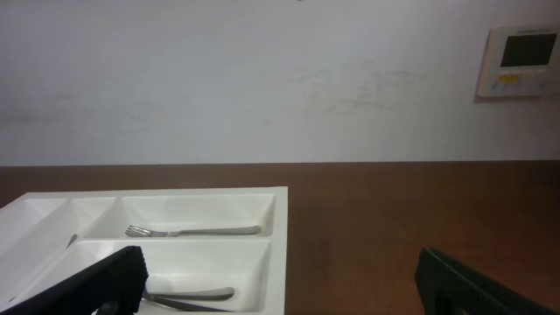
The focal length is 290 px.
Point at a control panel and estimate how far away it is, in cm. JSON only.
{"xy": [522, 59], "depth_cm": 50.3}
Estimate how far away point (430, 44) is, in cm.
51.6
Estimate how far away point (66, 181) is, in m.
0.61
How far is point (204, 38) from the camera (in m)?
0.55
